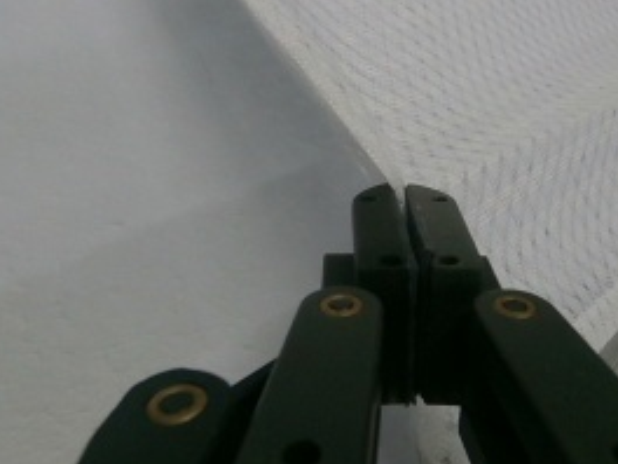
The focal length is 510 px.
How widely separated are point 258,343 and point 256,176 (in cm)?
4.3

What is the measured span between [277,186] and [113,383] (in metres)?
0.061

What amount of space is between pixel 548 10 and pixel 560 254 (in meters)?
0.110

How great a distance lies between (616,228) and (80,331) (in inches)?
6.18

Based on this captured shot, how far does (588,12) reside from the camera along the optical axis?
20.3 cm

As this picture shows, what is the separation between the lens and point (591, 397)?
0.054 m

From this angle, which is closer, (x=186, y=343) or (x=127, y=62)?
(x=186, y=343)

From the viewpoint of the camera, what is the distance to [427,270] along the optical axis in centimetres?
8.0

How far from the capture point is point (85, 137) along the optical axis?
5.06 inches

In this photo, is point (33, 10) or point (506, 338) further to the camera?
point (33, 10)

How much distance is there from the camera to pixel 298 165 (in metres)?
0.141

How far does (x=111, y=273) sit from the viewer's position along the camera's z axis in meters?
0.118

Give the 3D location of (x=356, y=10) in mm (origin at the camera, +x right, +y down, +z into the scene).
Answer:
(16, -73, 168)

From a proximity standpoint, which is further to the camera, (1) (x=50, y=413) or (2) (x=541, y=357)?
(1) (x=50, y=413)

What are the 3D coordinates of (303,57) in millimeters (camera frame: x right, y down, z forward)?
(-1, -51, 152)

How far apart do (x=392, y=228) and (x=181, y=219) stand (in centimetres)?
5.8

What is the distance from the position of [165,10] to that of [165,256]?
0.073m

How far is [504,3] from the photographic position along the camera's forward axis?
190mm

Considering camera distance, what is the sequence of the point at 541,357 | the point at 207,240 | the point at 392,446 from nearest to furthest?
1. the point at 541,357
2. the point at 392,446
3. the point at 207,240

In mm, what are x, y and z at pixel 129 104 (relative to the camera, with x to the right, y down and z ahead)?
(-45, -32, 135)

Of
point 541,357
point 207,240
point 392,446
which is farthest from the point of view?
point 207,240

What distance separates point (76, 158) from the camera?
126 mm

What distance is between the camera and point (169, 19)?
14.7 cm
